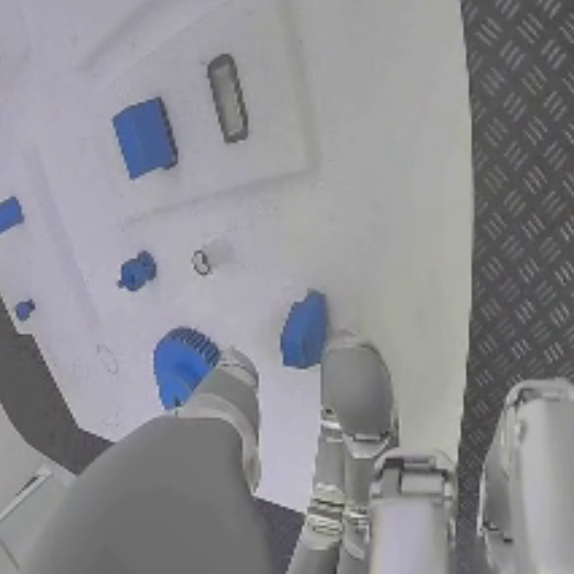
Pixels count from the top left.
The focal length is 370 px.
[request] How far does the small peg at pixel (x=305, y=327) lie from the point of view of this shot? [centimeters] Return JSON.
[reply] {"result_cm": 13.5}
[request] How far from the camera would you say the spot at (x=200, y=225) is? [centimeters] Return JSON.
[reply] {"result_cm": 16.3}
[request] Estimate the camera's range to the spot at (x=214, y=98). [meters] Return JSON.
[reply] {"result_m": 0.128}
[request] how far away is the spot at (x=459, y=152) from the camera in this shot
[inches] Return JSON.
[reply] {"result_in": 4.1}
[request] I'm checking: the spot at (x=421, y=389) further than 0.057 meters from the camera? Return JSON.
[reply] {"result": true}
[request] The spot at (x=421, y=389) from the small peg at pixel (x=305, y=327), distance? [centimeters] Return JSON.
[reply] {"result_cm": 5.2}
